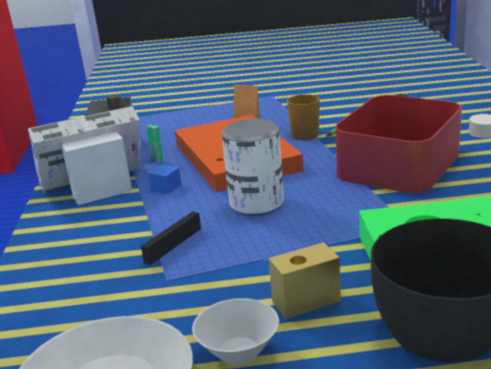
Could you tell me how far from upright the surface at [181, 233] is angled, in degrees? About 0°
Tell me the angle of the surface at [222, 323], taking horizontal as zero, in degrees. About 56°
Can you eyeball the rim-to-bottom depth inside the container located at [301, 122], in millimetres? About 60 mm
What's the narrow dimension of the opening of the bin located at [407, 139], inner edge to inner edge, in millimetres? About 138 mm
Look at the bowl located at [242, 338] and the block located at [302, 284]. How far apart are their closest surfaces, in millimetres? About 25 mm
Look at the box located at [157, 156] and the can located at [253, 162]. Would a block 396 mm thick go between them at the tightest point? No
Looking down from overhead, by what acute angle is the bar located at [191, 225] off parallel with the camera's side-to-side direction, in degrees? About 55°
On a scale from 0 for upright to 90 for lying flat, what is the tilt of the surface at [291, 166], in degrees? About 0°
